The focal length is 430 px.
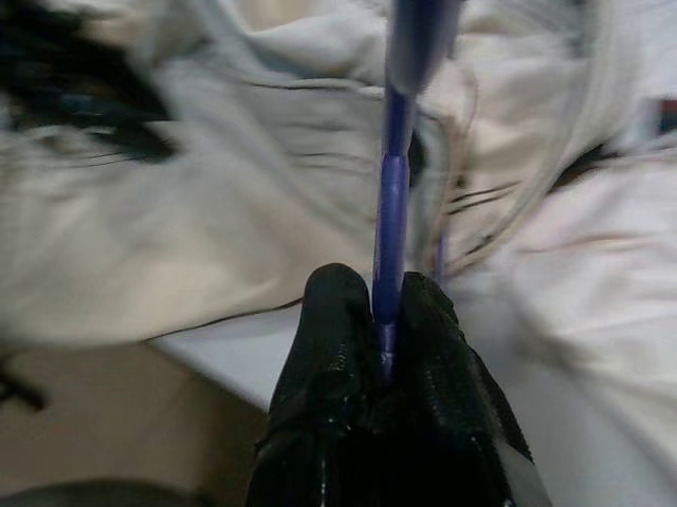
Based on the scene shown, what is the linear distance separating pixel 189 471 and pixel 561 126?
36.35 inches

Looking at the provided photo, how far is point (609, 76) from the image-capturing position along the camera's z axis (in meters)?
0.215

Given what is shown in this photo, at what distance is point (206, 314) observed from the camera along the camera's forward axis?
212 millimetres

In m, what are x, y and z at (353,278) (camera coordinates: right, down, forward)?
(0.003, 0.005, 0.082)

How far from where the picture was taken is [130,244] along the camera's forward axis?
0.251m

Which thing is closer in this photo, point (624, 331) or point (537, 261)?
point (624, 331)

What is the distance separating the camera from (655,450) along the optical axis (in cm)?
13.6

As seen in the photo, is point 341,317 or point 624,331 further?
point 624,331

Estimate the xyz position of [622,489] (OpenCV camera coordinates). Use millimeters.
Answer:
(89, 75, 135)

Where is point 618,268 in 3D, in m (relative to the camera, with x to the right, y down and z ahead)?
(0.111, 0.007, 0.169)

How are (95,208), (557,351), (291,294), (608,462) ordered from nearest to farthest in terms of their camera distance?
1. (608,462)
2. (557,351)
3. (291,294)
4. (95,208)

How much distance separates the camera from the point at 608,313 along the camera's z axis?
0.523 ft

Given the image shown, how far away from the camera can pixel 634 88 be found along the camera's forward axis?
0.208 meters

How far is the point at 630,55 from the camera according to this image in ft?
0.713

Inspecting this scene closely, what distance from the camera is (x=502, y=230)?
19.7 centimetres

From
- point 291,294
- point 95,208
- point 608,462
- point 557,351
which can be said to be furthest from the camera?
point 95,208

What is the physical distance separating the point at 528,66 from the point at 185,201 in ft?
0.673

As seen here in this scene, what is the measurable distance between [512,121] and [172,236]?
7.72 inches

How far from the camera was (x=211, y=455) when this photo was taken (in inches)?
33.92

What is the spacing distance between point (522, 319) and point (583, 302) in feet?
0.078

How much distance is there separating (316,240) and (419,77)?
0.168m

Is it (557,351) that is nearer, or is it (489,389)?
(489,389)

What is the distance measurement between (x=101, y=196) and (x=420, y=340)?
0.859ft
